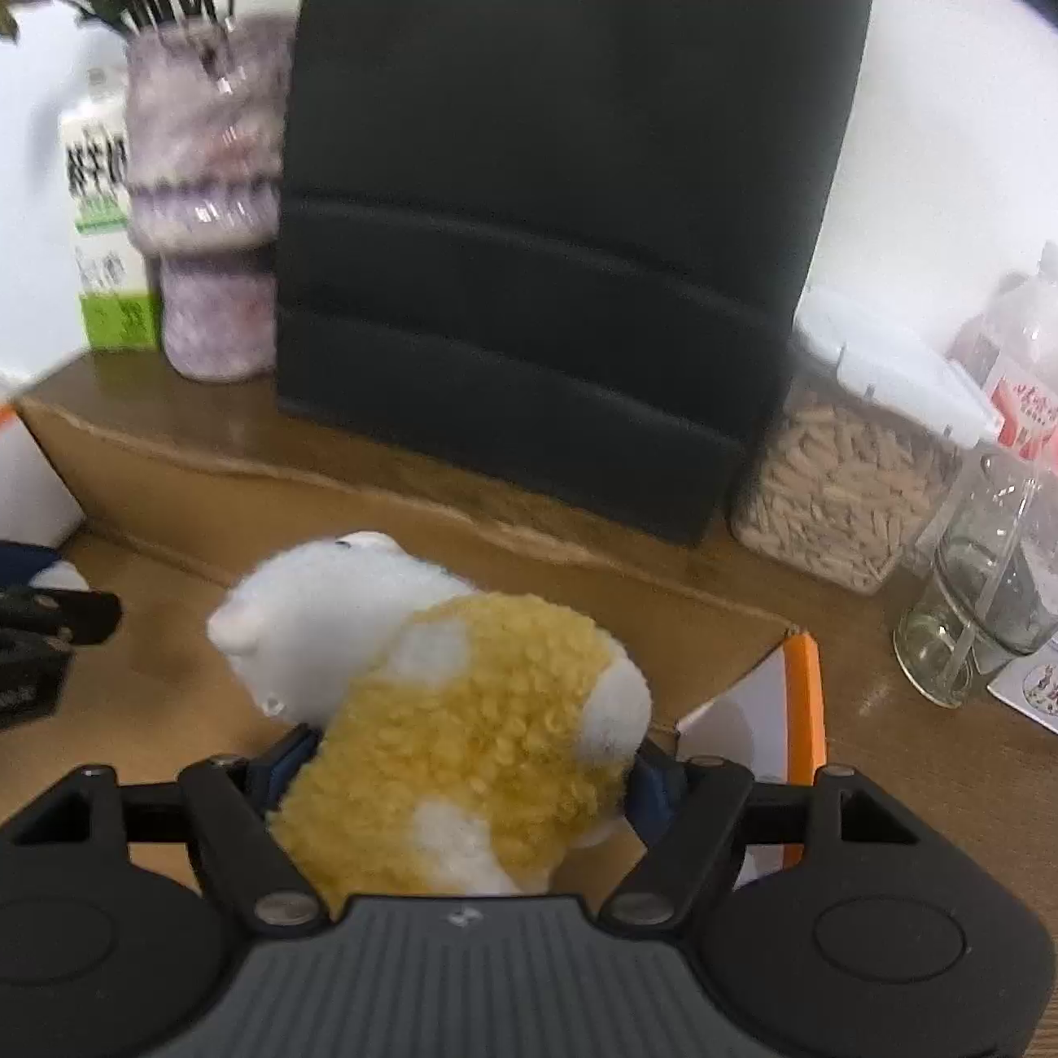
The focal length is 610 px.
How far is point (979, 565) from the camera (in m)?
0.220
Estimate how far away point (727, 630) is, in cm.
17.0
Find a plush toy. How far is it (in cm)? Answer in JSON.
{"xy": [486, 725], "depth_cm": 9.9}
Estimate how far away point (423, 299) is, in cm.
27.1
